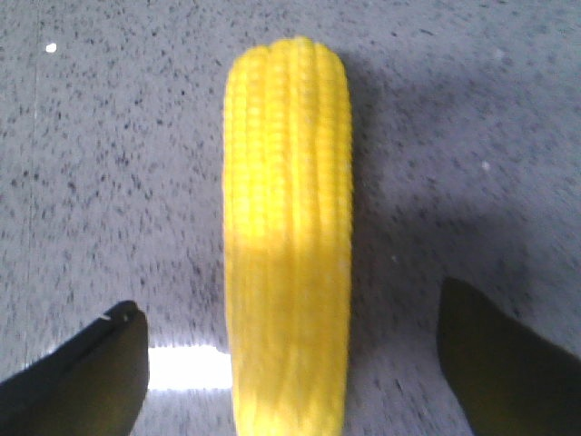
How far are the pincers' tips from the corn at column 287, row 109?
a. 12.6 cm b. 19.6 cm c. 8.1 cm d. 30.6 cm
c
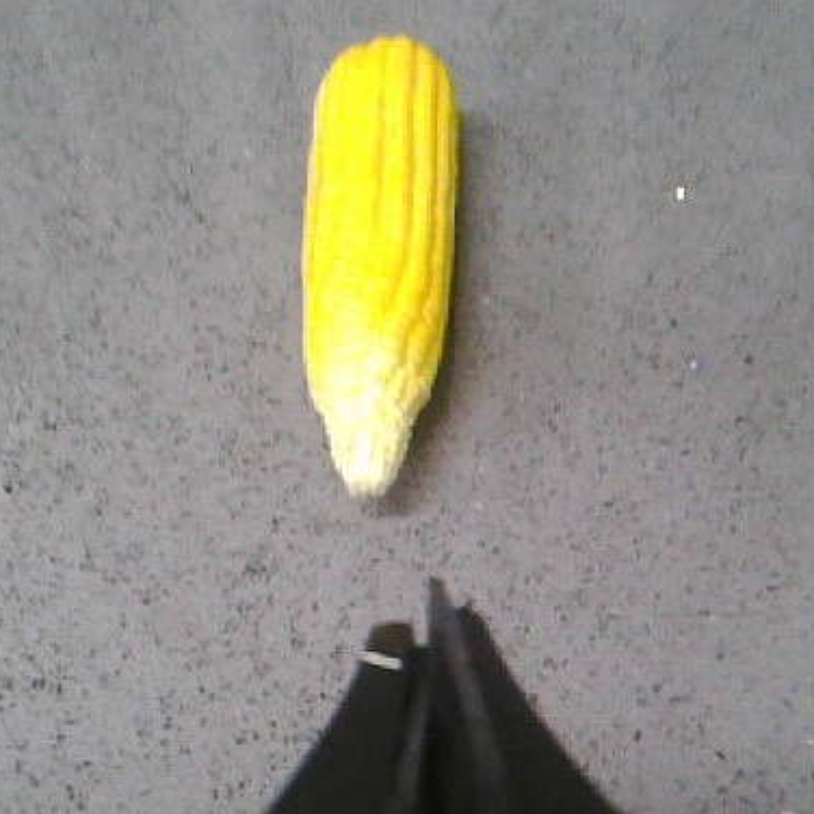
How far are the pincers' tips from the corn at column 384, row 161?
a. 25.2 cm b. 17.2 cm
a
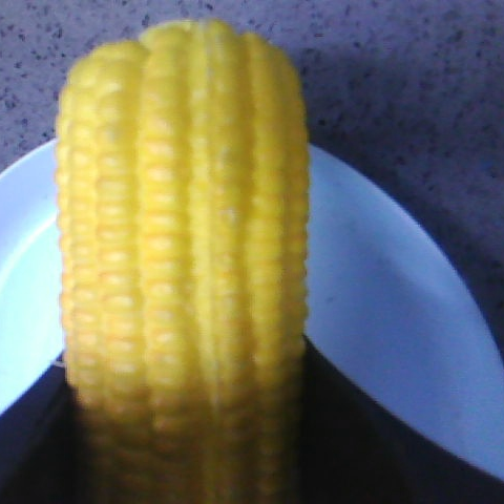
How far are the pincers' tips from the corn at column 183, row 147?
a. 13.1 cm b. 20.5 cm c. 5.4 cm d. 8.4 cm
c
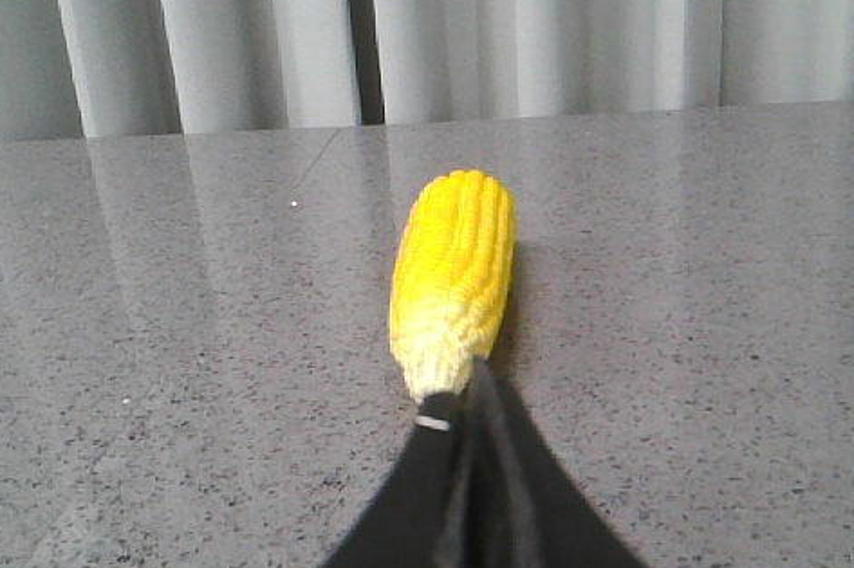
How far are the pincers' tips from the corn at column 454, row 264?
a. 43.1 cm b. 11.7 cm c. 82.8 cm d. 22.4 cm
d
